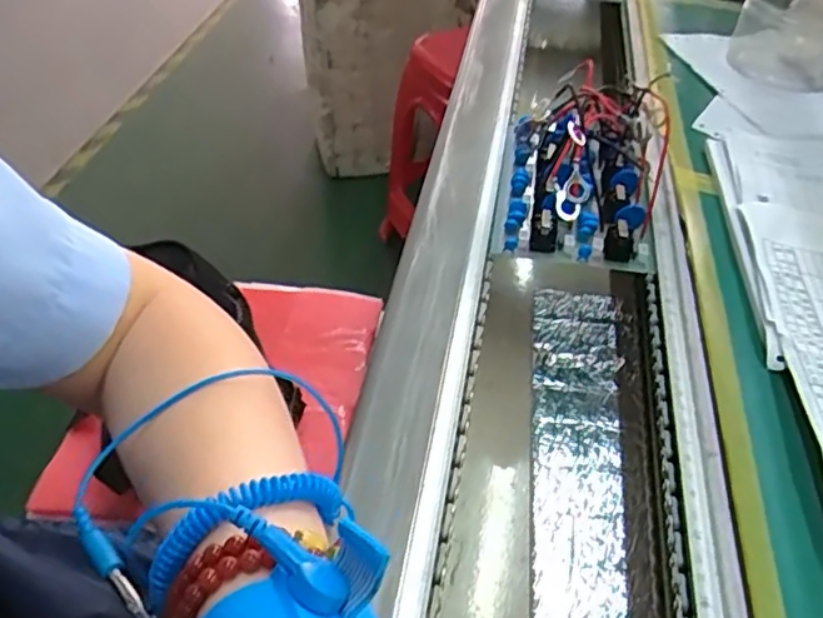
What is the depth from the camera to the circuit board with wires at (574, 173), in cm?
46.2
